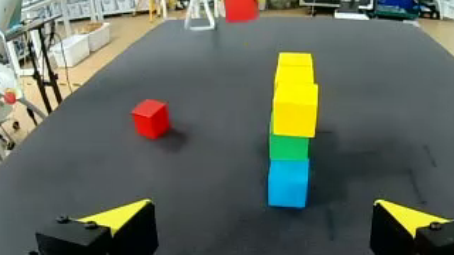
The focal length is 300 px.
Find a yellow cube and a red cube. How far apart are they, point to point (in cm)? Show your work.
Yellow cube: pixel (295, 106), depth ≈ 20.4 cm
Red cube: pixel (149, 116), depth ≈ 29.8 cm
Difference in the image plane ≈ 14.6 cm
Depth difference = 29.8 − 20.4 = 9.4 cm
Distance = √(difference in the image plane² + depth difference²) = √(14.6² + 9.4²) = 17.4 cm
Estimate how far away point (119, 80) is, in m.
0.447
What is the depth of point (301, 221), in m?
0.218
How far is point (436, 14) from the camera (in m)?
3.958
